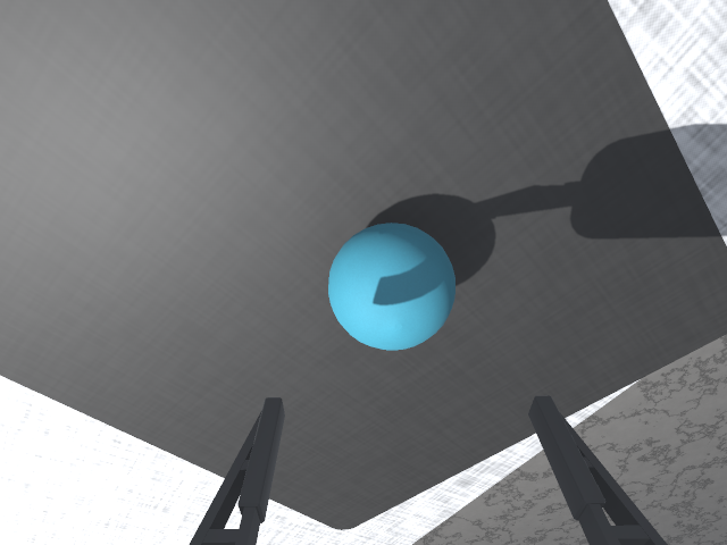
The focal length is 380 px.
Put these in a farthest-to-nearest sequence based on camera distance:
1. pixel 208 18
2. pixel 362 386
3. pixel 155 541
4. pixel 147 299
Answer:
pixel 155 541, pixel 362 386, pixel 147 299, pixel 208 18

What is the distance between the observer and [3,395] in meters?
0.280

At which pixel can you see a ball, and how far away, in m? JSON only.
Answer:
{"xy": [392, 286], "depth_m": 0.166}

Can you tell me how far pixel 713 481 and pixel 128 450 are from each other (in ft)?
8.696

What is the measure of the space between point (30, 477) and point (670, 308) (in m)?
0.537

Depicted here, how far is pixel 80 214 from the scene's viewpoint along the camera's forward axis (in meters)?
0.207

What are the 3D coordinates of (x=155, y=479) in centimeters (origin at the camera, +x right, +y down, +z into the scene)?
(-19.0, 18.9, 34.3)

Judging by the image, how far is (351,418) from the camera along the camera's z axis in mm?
306

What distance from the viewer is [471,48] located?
0.172 metres

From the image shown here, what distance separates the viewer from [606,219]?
22.0 centimetres

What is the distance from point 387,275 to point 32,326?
24.4 cm

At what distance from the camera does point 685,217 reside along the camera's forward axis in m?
0.221

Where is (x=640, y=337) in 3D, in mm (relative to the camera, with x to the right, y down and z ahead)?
(199, 47, 270)

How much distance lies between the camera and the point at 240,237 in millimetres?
218

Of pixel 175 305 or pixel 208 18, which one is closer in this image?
pixel 208 18

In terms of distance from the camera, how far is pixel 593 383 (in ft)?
0.965

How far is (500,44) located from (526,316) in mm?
166

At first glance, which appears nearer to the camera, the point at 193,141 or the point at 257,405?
the point at 193,141
